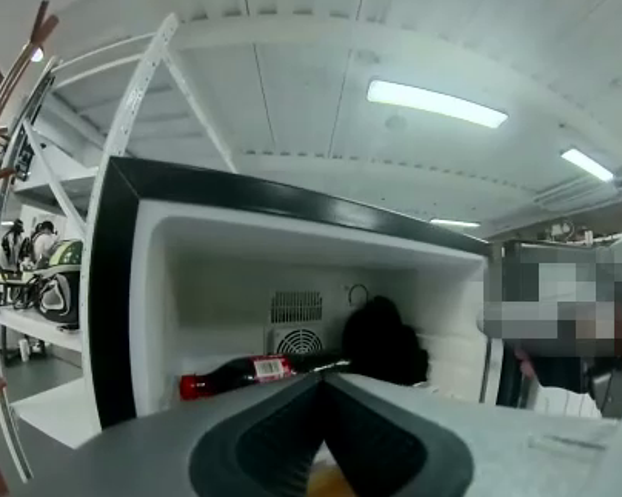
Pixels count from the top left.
Locate the red-capped bottle with one point. Don't guess: give "None" if it isn't shown.
Answer:
240,374
What's the range from the camera to point 379,174? Report lengths in m. Roughly is fine.
Answer:
3.3
Quick check: how far is point 334,157 from point 245,165? Report lengths in m. Roughly is fine.
Answer:
1.2
